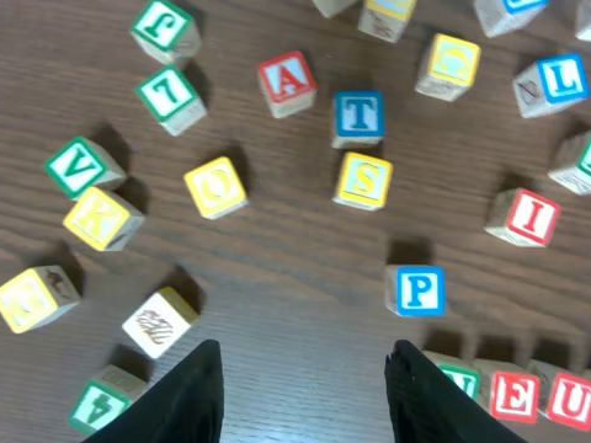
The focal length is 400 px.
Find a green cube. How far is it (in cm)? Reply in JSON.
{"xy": [81, 167], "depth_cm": 24.7}
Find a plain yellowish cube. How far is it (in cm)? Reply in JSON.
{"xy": [37, 295], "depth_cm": 24.1}
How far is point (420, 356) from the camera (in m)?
0.08
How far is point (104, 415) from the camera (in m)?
0.24
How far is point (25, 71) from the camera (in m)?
0.28
